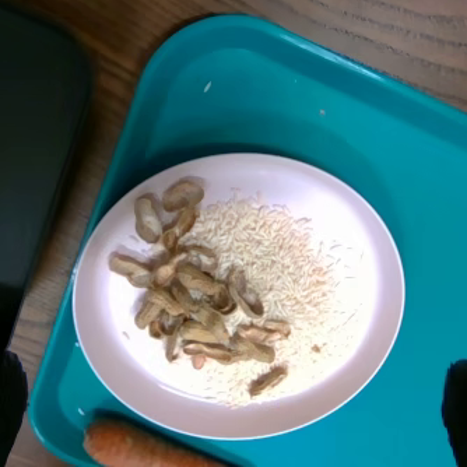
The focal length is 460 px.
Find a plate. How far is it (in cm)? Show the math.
Position in the image: (285, 182)
Opposite edges: (74, 296), (403, 296)
Span in pixels = 403 − 74 = 329 px
Actual span ≈ 18.5 cm
Depth = focal length × actual span / span in pixels = 460 × 18.5 / 329 = 25.9 cm
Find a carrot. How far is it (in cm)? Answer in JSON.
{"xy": [120, 445], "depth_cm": 29.3}
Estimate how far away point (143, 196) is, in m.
0.240
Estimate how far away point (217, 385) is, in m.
0.290
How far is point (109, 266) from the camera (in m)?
0.254
